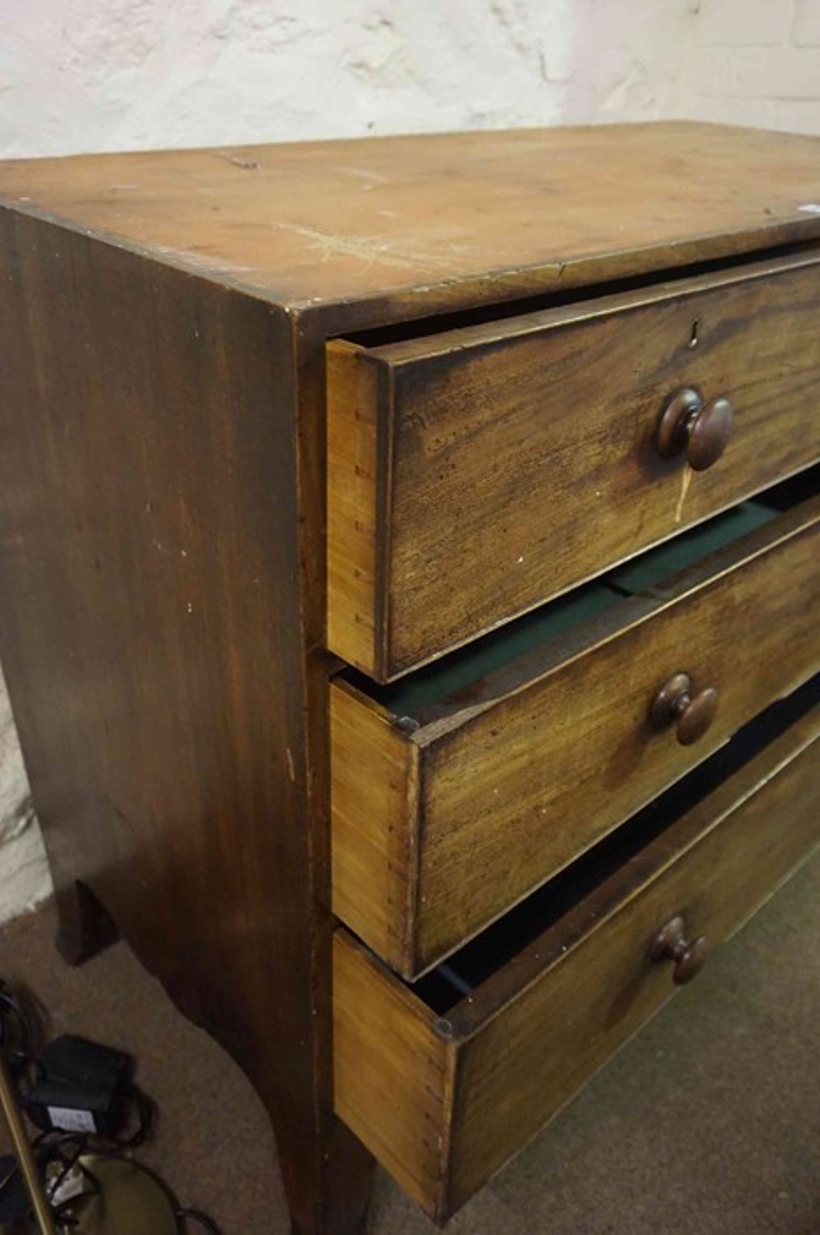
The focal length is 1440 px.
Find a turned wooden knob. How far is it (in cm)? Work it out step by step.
Position in the image: (695, 429)
Opposite edges: (655, 443), (734, 415)
Size in the image = √((734 - 655)² + (443 - 415)²) = 84 px
Actual size ≈ 4.8 cm
Depth = focal length · actual size / size in the image = 1440 · 4.8 / 84 = 82.3 cm
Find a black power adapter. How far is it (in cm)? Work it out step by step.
Position in the image: (82, 1089)
Opposite edges: (30, 1087), (140, 1096)
Size in the image = √((140 - 30)² + (1096 - 1087)²) = 110 px
Actual size ≈ 8.6 cm
Depth = focal length · actual size / size in the image = 1440 · 8.6 / 110 = 112.6 cm
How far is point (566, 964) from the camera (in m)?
0.902
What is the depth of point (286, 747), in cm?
80.2
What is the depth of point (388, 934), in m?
0.815
